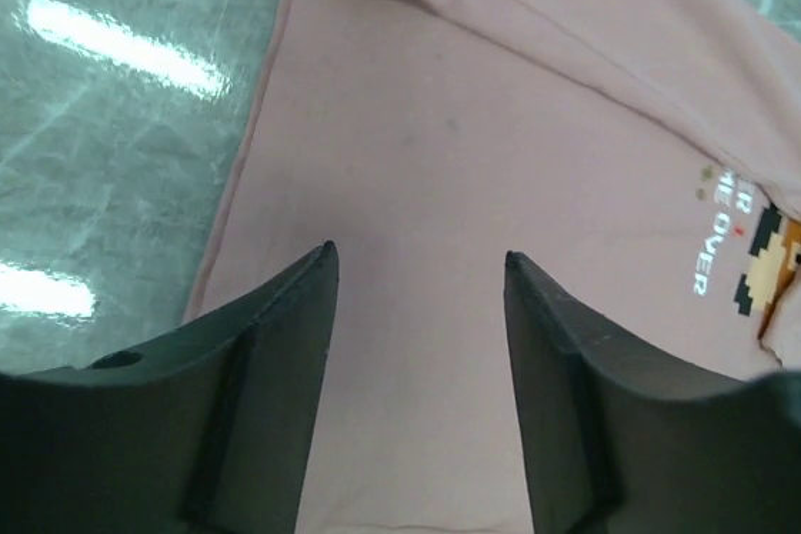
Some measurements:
[request] Does the claw lie to the right of the dusty salmon-pink short-sleeved cloth t-shirt at pixel (506, 70) here?
[reply] Nope.
[request] Would the gripper's fingertips be past the dusty salmon-pink short-sleeved cloth t-shirt at pixel (506, 70) after a 7.2 centimeters push forward?
[reply] Nope.
